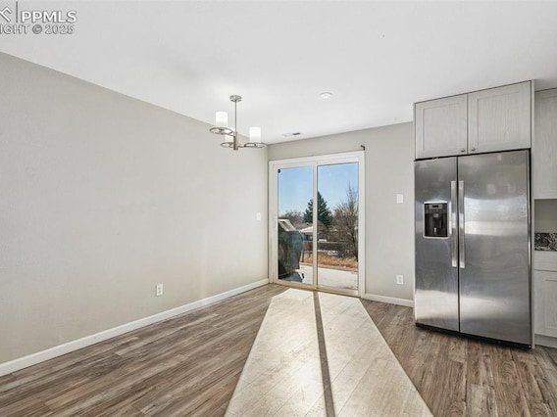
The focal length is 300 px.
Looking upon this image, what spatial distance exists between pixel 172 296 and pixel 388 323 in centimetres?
265

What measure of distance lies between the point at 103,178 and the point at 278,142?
3.15m

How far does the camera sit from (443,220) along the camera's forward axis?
3.38 metres

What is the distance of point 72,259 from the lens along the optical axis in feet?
9.13

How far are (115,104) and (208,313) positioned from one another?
269 cm

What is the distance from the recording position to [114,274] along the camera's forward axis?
3138 mm

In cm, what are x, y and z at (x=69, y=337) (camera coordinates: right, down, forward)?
(-195, 120, 276)

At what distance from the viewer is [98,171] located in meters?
3.01

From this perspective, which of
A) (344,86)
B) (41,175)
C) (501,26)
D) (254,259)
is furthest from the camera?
(254,259)

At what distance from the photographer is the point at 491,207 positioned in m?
3.10

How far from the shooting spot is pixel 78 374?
2.40 meters

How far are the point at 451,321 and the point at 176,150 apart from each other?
373 cm

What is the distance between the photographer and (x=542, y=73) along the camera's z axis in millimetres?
2866

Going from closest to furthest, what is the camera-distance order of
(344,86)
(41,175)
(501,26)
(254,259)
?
(501,26), (41,175), (344,86), (254,259)

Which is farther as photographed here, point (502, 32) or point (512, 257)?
point (512, 257)

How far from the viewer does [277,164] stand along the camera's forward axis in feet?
18.2

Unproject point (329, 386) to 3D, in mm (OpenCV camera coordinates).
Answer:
(377, 1339, 2306)

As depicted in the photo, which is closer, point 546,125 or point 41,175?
point 41,175

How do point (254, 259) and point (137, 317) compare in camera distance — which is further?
point (254, 259)

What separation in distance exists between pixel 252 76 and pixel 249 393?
8.67ft

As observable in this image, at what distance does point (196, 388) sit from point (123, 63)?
8.88ft

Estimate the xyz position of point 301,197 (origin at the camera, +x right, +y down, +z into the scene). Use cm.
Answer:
(40, -20, 536)

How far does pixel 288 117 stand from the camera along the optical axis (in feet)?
13.2
